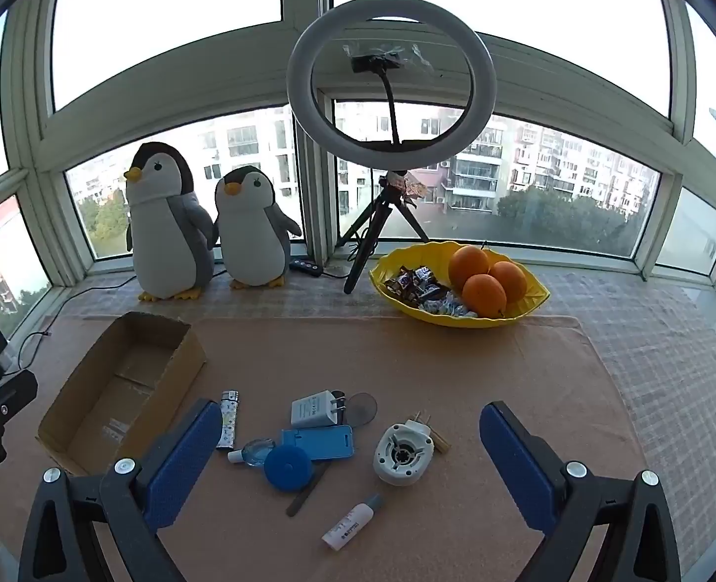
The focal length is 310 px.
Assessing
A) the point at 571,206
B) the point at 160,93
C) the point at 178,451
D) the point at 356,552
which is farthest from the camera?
the point at 571,206

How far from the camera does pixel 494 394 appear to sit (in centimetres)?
35.1

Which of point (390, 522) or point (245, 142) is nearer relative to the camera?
point (390, 522)

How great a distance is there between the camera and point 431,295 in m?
0.484

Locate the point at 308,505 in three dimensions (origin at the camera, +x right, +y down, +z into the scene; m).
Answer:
(-0.048, 0.211, 0.246)

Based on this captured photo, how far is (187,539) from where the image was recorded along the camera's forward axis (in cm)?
19.6

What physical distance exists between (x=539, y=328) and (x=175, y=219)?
64.5 centimetres

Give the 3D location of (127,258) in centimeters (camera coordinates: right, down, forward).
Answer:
(-59.3, -9.6, 62.6)

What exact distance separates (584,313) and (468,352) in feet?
0.974

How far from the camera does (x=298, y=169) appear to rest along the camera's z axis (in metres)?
0.504

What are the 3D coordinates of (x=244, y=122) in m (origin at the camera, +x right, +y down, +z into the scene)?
(-0.203, -0.311, 0.472)

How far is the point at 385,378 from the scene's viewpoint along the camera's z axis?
1.242ft

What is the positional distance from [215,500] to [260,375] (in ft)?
0.585

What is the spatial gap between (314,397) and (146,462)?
10.58 inches

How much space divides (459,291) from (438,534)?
1.260 feet

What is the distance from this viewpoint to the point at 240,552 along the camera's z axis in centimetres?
19.7

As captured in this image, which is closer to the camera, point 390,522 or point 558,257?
point 390,522

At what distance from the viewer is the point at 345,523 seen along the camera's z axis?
8.57 inches

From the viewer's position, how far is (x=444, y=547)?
206 millimetres

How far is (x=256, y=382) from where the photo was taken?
37.1cm

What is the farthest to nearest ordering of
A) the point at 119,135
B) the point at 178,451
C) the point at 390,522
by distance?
the point at 119,135 → the point at 390,522 → the point at 178,451

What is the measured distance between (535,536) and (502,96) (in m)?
0.607

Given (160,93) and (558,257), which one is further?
(558,257)
